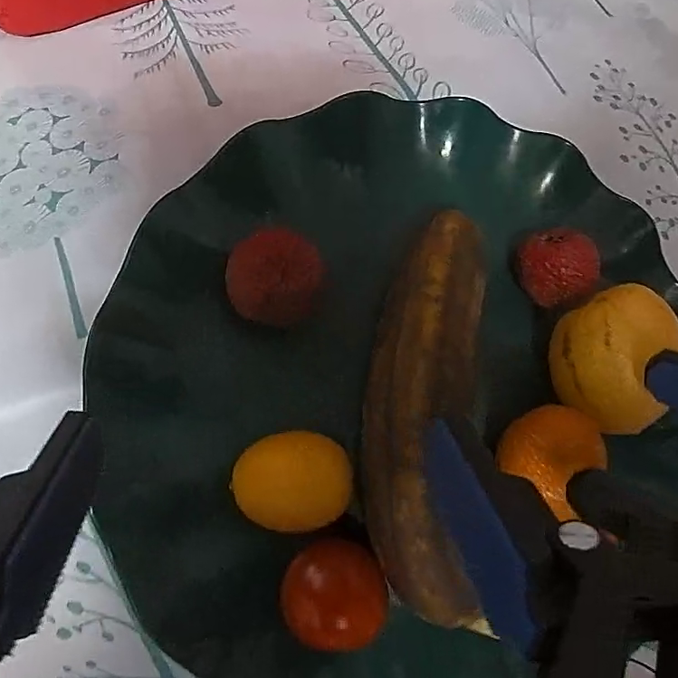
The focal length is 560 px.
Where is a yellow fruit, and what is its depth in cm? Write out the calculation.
Location: (289, 481)
Endpoints: (231, 482), (351, 482)
Size in pixels = 351 − 231 = 120 px
Physical size ≈ 3.5 cm
Distance = focal length × physical size / size in pixels = 560 × 3.5 / 120 = 16.3 cm
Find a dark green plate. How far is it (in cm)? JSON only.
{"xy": [188, 383], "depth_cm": 18.0}
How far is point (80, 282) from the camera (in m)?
0.204
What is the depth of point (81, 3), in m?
0.236
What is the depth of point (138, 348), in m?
0.175
